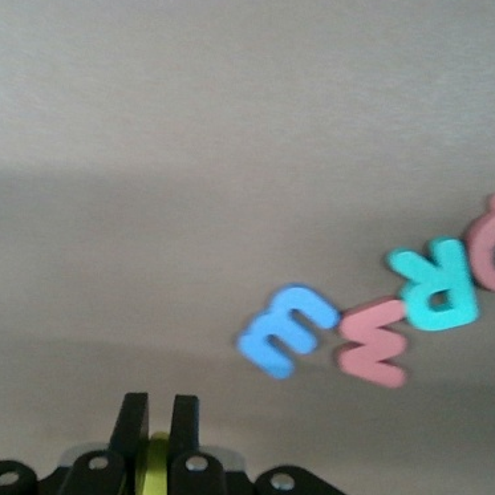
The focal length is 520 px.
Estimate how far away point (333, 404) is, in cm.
21.3
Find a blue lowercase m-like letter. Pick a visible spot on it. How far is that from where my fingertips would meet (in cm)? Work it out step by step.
Where the fingertips would meet: pixel (160, 440), depth ~ 16.4 cm
Blue lowercase m-like letter: pixel (275, 323), depth ~ 20.3 cm
Forward = object depth - fingertip depth = 20.3 - 16.4 = 3.9 cm
Right of the fingertips ~ 4.3 cm
Down from the fingertips ~ -3.2 cm
Distance = sqrt(forward**2 + right**2 + down**2) = sqrt(3.9**2 + 4.3**2 + (-3.2)**2) = 6.6 cm
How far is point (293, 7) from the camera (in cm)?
19.0
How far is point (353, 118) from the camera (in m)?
0.194
